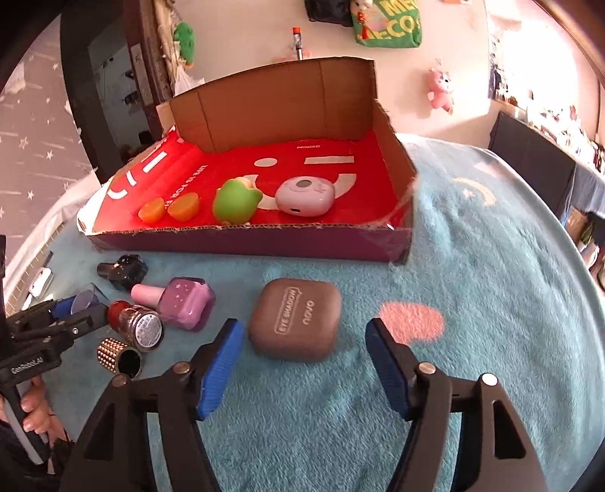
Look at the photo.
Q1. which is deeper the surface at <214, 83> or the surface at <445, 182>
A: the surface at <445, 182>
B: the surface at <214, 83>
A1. B

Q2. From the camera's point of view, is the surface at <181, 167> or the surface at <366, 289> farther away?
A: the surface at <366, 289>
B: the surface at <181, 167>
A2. B

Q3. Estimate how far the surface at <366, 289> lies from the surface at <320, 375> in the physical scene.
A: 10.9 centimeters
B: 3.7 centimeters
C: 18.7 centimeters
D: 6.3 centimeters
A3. D

